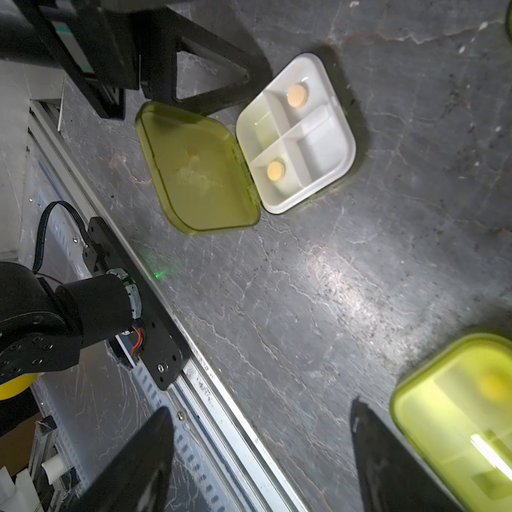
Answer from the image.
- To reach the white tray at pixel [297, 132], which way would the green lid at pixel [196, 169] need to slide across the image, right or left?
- Right.
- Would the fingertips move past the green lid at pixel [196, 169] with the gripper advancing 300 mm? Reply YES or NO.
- YES.
